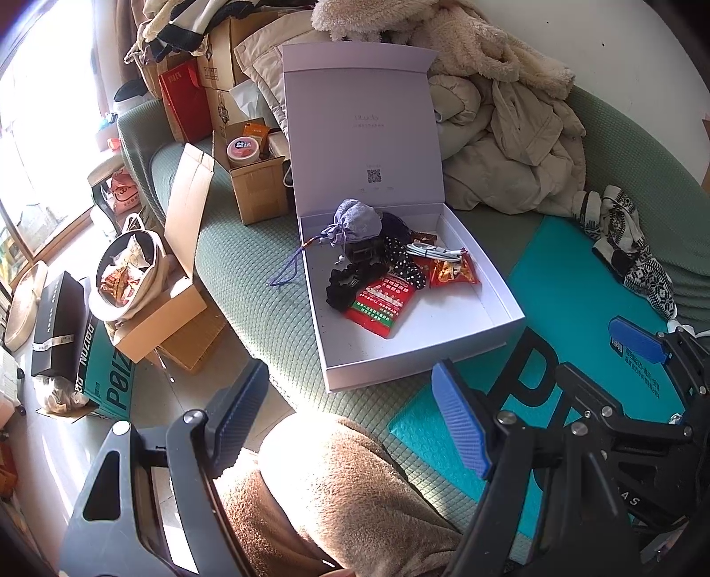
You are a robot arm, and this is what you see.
### Where in the image do you see a red snack bag, and how far from the camera (in cm)? (Use None if it's out of view.)
<452, 270>, 33.9 centimetres

### Checking: how far is the lilac drawstring pouch from my camera right now in cm? (Use None if it's out of view.)
around 33.7 centimetres

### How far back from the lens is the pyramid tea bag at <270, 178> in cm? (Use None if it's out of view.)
None

### Is the spot at pixel <313, 173> nearer the camera than the spot at pixel <484, 453> is?
no

